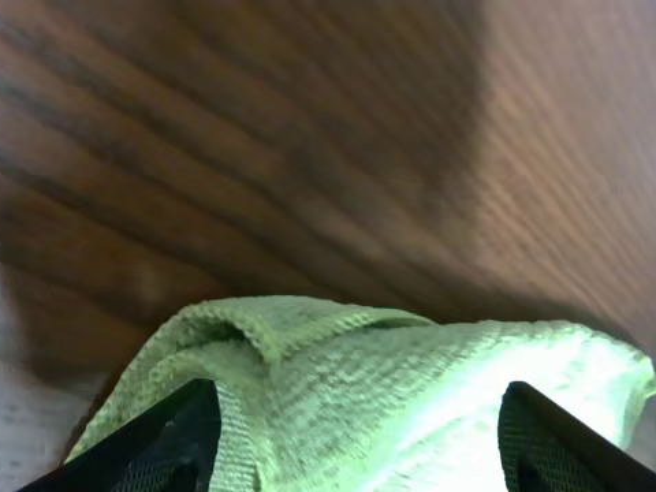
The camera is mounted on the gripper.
> Tell me the along-axis distance from the gripper's tips to the cloth seen at (361, 388).
About 0.8 cm
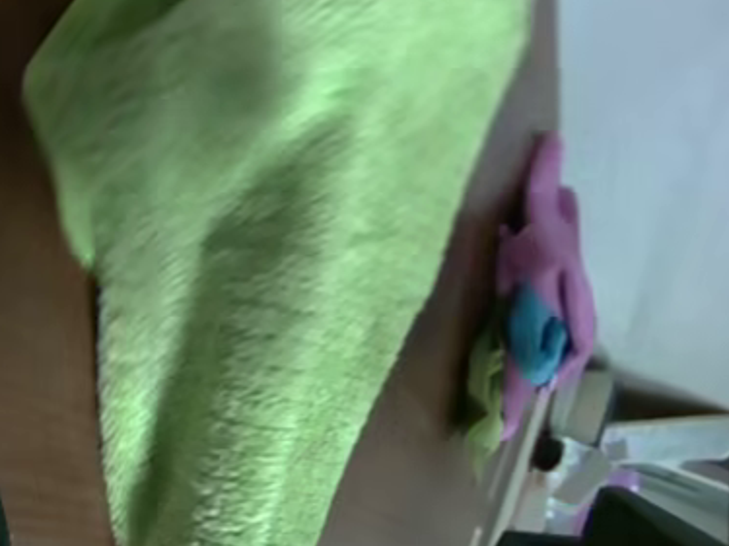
> Tell me the along-axis distance from the gripper's tips to the cloth seen at (267, 80).
About 9.1 cm
